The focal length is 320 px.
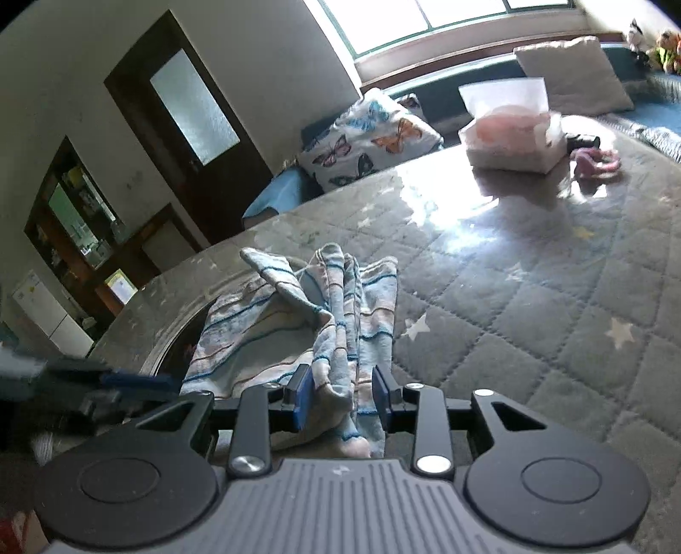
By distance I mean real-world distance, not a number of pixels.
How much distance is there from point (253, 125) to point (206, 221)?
0.972 metres

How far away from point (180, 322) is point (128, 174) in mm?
2523

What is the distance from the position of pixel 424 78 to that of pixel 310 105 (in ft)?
2.330

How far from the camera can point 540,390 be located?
0.142 m

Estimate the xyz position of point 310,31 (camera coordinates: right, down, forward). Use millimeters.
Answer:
(-186, -1550, 1375)

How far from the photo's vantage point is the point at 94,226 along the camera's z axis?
2615mm

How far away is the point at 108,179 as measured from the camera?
7.033 ft

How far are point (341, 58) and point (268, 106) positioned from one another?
1.830 feet

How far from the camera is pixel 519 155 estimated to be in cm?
29.7

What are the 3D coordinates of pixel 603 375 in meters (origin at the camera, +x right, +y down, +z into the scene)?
(0.143, 0.044, 0.125)

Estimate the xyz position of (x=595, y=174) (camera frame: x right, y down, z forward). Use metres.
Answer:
(0.269, -0.127, 0.237)

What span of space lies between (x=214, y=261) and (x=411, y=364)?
1.698ft

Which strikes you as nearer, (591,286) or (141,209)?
(591,286)

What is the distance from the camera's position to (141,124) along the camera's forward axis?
188.8 centimetres

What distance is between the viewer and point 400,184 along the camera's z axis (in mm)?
443

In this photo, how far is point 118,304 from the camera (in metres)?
3.567

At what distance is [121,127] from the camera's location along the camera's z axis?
184.2cm

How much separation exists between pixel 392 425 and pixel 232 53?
2212mm

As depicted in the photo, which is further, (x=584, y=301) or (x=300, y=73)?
(x=300, y=73)

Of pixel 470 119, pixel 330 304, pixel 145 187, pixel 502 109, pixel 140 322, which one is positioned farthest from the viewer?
pixel 145 187

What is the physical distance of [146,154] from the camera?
1997 mm

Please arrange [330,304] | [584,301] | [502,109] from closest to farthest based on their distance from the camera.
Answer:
[584,301] < [330,304] < [502,109]

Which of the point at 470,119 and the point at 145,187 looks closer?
the point at 470,119
